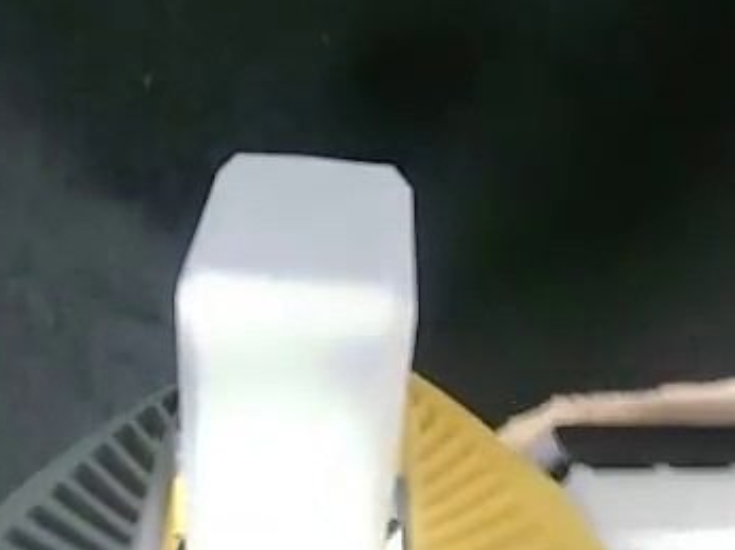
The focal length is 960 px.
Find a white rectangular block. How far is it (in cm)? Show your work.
Location: (296, 294)
Opposite edges: (181, 402), (402, 402)
Apparent span = 402 - 181 = 221 px
Physical span: about 2.4 cm
Depth = focal length * physical span / apparent span = 960 * 2.4 / 221 = 10.4 cm
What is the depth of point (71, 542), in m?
0.10
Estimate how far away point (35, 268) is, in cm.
13.5
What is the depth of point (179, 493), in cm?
11.3
